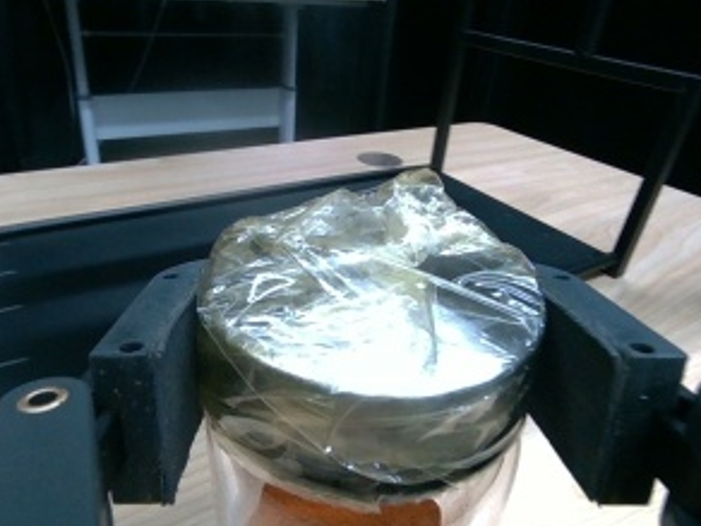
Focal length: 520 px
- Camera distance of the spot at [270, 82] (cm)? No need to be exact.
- Estimated at 148 cm.
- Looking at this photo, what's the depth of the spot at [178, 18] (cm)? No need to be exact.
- That's 133 cm.
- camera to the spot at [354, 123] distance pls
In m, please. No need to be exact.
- 1.65 m or so.
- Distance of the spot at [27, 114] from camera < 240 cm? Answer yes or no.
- Yes
